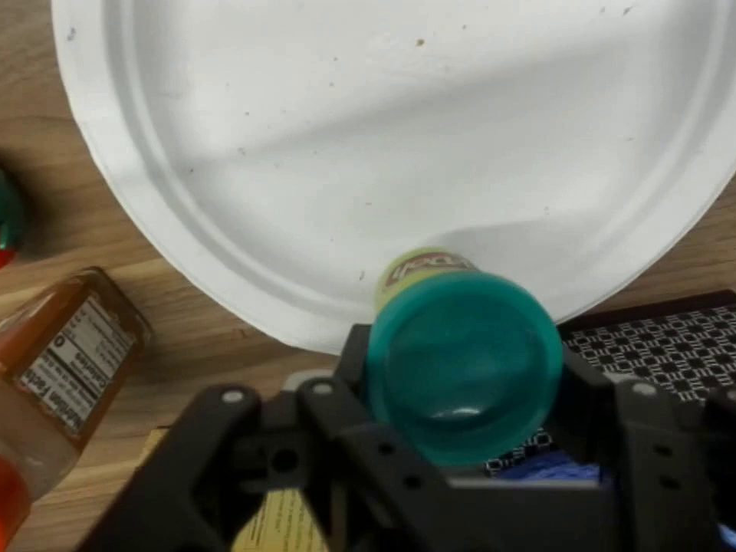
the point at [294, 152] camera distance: 20.3 centimeters
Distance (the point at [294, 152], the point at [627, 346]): 14.1 centimeters
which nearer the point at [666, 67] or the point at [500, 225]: the point at [666, 67]
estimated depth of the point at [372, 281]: 22.5 centimeters
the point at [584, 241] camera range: 21.1 centimeters
